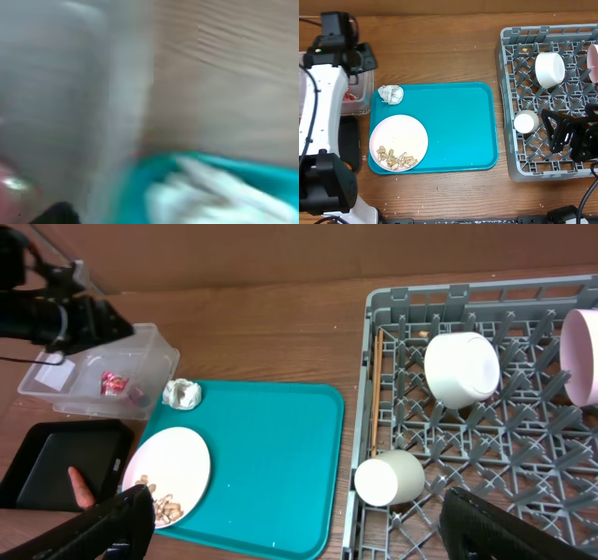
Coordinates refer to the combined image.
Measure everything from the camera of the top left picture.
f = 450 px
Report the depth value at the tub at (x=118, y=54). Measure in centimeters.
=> 28.2 centimeters.
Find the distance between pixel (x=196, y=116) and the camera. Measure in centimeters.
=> 28.5 centimeters.
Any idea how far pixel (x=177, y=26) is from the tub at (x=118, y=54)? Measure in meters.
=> 0.042 meters.
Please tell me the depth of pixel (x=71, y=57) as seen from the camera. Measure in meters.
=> 0.282 meters.
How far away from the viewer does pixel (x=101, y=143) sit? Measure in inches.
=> 11.0 inches.
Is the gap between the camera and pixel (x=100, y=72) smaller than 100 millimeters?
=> No.
